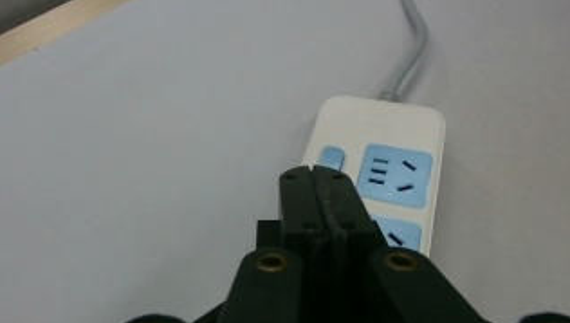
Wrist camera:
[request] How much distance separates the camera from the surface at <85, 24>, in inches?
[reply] Approximately 14.7 in.
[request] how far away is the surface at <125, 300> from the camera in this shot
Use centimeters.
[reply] Looks like 21.1 cm.
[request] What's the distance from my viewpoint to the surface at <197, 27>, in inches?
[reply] Looks like 13.7 in.
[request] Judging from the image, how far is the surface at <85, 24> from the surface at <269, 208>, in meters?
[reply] About 0.278 m apart.
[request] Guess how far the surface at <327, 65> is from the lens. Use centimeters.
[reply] Roughly 30.0 cm.
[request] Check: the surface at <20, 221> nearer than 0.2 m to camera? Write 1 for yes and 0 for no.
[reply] 0
